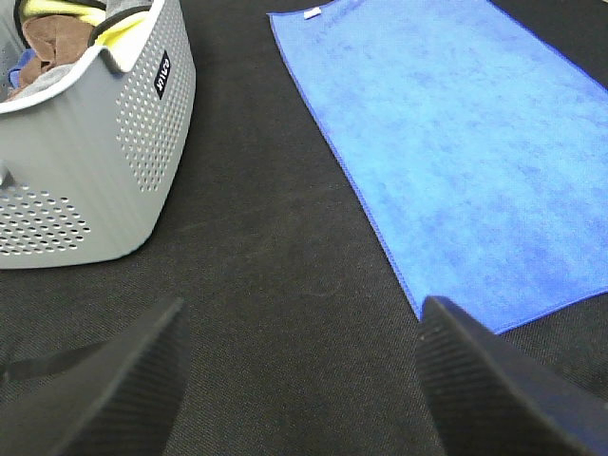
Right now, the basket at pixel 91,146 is 28.6 centimetres from the gripper tips.
